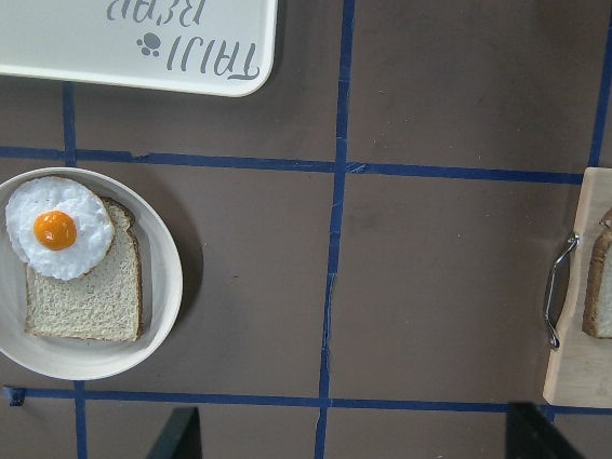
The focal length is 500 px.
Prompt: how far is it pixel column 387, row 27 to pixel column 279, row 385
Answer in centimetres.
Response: Around 35.5 centimeters.

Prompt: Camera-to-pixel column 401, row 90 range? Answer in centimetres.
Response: Around 44.7 centimeters.

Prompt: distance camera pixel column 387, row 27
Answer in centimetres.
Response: Around 43.6 centimeters.

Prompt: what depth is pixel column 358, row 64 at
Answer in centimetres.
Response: Around 44.2 centimeters.

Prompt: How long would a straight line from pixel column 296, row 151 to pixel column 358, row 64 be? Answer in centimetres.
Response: Around 9.4 centimeters.

